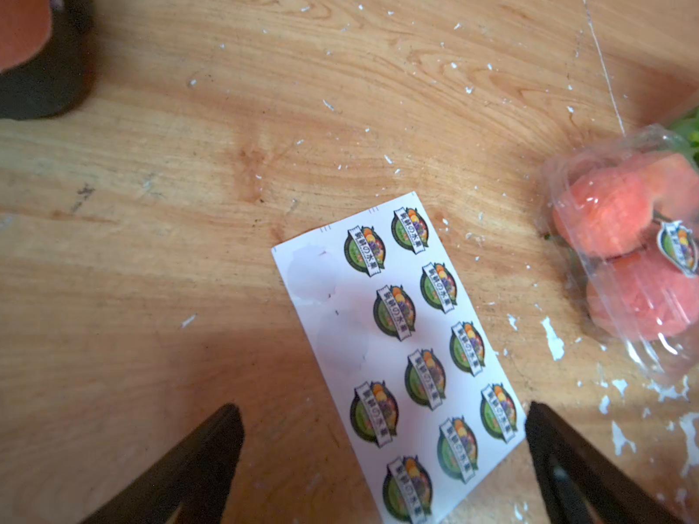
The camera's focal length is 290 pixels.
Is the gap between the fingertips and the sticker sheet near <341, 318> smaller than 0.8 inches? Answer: no
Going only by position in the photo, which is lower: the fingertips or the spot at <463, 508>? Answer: the spot at <463, 508>
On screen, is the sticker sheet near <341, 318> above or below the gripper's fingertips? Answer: above
